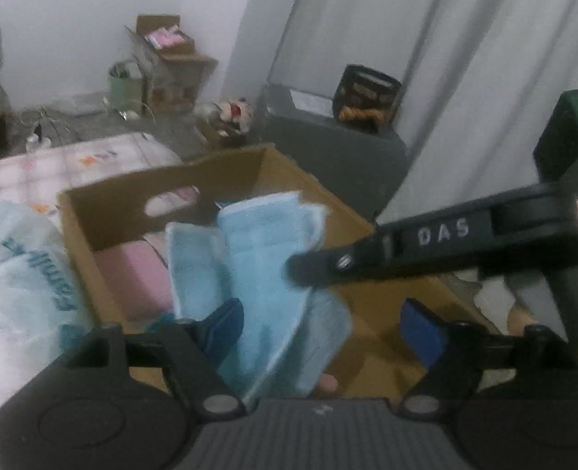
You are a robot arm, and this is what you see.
Find the distance between point (138,212) and the camera. Report lengths in m. Return JSON. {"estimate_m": 0.37}
Looking at this photo, what's the depth of point (183,133), in m? Return JSON. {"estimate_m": 1.61}
How far away does point (207,94) sit from the point where this was shot, in m? Return JSON. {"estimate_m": 1.69}
Which is the more distant of point (152,223) and point (386,178)? Return JSON. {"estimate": "point (386,178)"}
How far do you reckon point (183,133) is from point (207,94), in m? Return JSON. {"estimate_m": 0.27}
Is point (312,2) out past 2m from the camera? Return JSON. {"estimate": false}
Tell me how far into the scene point (136,17) sits, measured from the camera. Report lengths in m. Return JSON. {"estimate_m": 1.51}
Measure point (386,178) to point (138,212), straight line. Report lengths in m. Return JSON. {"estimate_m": 1.13}
